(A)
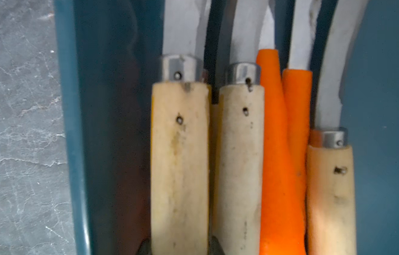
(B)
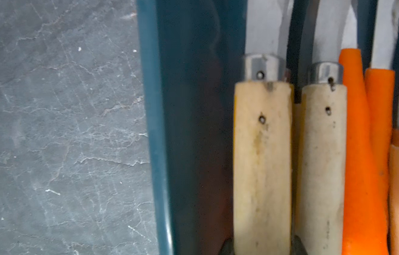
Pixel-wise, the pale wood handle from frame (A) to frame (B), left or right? Right.
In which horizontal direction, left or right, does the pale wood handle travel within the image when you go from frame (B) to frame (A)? Left.
